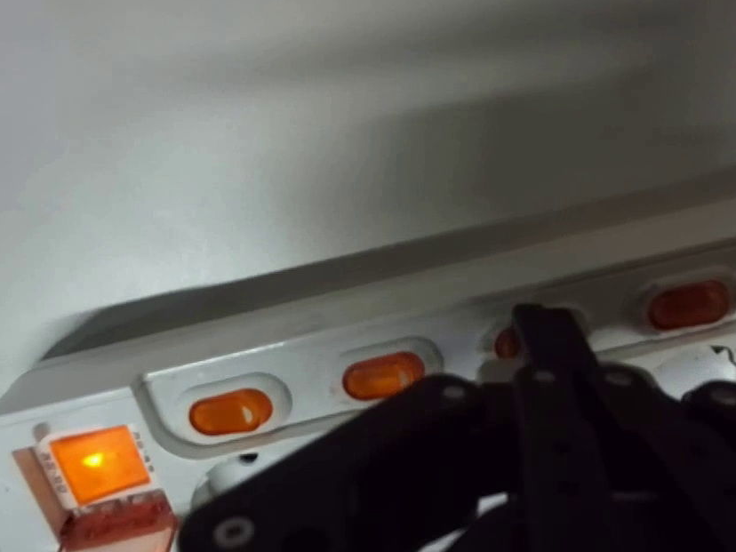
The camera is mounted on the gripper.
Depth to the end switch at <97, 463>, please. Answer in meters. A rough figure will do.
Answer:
0.18 meters.
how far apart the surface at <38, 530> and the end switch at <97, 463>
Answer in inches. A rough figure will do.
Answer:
1 inch.
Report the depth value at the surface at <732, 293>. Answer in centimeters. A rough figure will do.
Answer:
17 centimeters.
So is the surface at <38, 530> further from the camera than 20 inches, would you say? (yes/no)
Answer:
No.
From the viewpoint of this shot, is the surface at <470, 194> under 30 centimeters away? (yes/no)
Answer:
Yes.
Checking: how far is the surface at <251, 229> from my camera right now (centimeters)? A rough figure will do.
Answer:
20 centimeters.
